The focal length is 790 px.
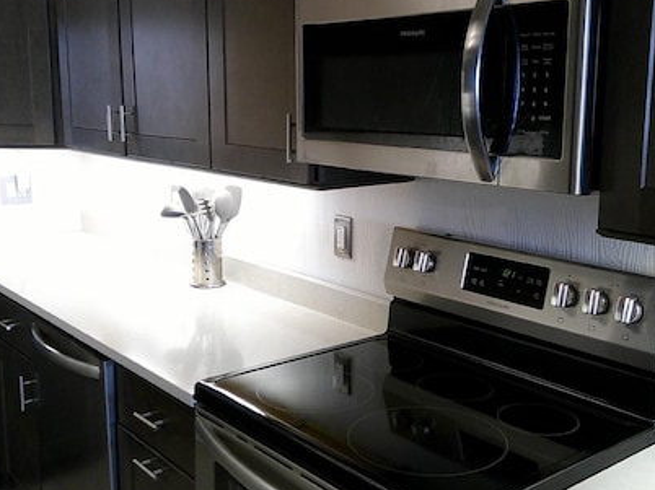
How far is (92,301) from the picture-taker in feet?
7.83

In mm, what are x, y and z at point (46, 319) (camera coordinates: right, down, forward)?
(-818, 217, 2319)

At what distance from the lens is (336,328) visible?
213 cm

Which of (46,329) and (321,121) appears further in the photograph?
(46,329)

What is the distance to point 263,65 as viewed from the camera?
1.86 m

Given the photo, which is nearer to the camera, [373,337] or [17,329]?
[373,337]

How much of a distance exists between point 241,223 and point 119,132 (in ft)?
1.60

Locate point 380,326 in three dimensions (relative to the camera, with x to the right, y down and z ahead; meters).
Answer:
(0.14, 0.21, 2.05)

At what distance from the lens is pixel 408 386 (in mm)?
1660

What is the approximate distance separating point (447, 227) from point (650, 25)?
0.83 meters

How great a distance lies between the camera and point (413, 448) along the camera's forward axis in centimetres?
138

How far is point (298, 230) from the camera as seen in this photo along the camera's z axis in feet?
7.72

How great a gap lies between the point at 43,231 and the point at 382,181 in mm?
2128

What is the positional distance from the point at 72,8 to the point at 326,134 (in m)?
1.51

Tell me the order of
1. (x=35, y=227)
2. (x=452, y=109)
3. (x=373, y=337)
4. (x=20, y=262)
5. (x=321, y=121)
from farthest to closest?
(x=35, y=227) > (x=20, y=262) > (x=373, y=337) > (x=321, y=121) > (x=452, y=109)

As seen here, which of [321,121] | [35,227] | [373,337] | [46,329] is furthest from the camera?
[35,227]

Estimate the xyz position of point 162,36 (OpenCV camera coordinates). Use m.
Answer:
(-0.47, -0.60, 2.24)

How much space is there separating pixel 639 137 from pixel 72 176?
290 cm

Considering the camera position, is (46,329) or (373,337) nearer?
(373,337)

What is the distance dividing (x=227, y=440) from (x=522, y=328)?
644 millimetres

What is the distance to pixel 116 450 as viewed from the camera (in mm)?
2080

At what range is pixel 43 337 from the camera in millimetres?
2367

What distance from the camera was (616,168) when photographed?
119cm
